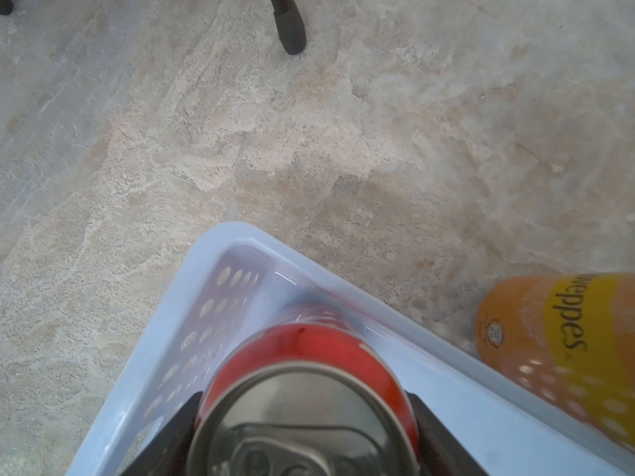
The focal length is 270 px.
Of the point at <328, 380> and the point at <543, 79>, which sits deeper in the scene?

the point at <543, 79>

Of the point at <42, 46> and the point at <259, 303>, which sits deeper in the scene?

the point at <42, 46>

What's the depth to the point at <53, 308>?

7.1 in

